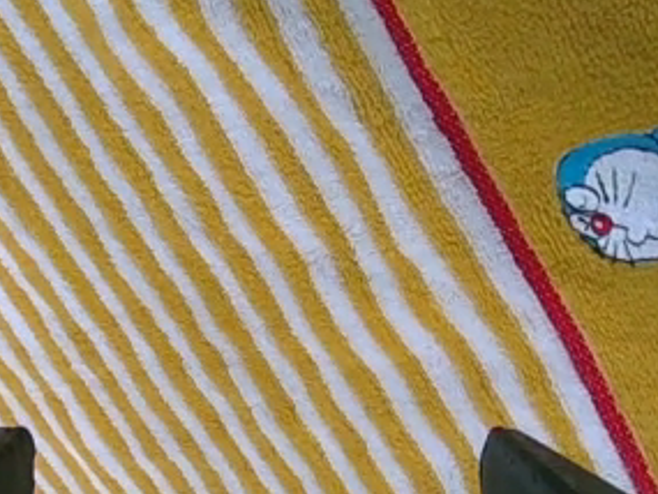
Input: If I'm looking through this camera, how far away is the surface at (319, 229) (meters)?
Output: approximately 0.244 m
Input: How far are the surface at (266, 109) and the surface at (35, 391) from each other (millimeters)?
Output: approximately 159 mm
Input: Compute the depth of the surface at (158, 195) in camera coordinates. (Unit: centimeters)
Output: approximately 26.3 cm
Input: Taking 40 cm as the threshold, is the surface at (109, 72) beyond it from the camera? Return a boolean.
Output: false
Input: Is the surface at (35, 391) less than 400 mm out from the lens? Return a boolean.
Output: true
